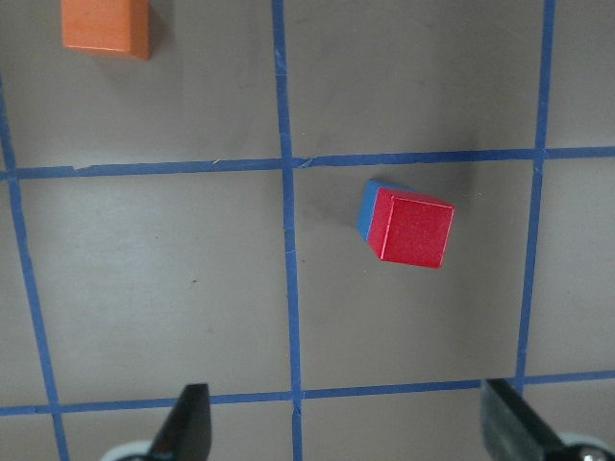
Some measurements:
(1) Depth estimate for point (x=400, y=284), please. I need it in cm. Leave out the unit.
Solution: 44.1
(2) I'd like the distance from the camera to point (x=142, y=80). I need it in cm. Leave out the unit.
Solution: 38.3
(3) How far do you reckon point (x=354, y=120) is from point (x=101, y=66)? I need it in cm. Leave out the unit.
Solution: 22.2
